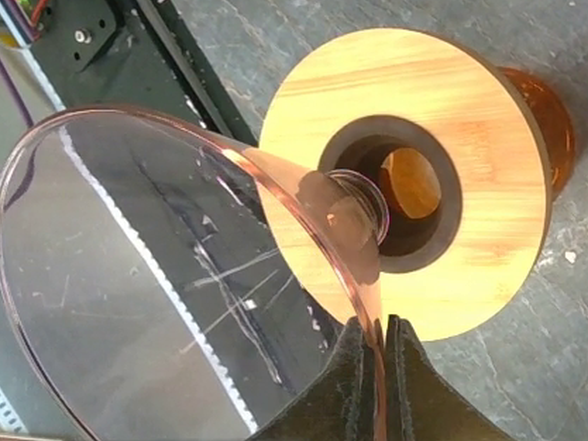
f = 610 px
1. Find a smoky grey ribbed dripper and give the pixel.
Not in view
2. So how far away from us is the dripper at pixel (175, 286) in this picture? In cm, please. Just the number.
18.5
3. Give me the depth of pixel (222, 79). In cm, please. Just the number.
44.0
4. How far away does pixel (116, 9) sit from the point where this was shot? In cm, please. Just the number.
47.3
